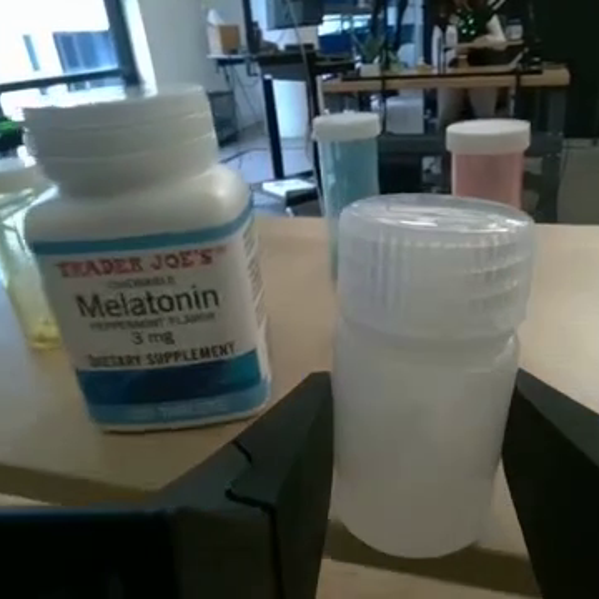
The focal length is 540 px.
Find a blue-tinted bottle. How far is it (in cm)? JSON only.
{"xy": [348, 158], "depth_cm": 21.1}
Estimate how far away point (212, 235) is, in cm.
12.2
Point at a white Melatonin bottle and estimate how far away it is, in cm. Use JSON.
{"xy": [150, 265], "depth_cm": 12.1}
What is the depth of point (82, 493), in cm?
13.2
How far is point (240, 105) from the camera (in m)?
5.309
